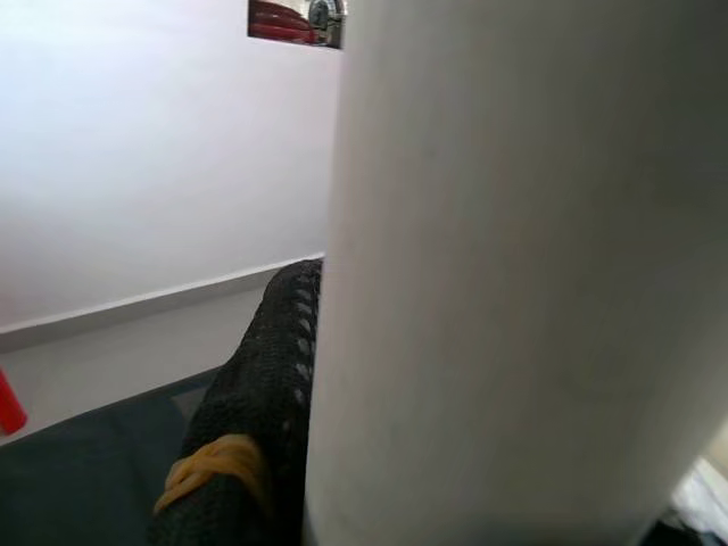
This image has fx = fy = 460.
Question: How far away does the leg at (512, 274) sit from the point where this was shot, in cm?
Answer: Estimated at 6 cm.

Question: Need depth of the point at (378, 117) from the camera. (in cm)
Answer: Roughly 6 cm from the viewpoint.

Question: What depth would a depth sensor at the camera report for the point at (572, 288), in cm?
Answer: Its depth is about 6 cm.

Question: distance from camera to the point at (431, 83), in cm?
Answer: Roughly 6 cm from the viewpoint.

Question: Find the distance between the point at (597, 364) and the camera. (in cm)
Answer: Approximately 6 cm.

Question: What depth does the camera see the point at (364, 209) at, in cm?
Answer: Roughly 6 cm from the viewpoint.

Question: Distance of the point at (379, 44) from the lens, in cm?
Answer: It's roughly 6 cm from the lens.

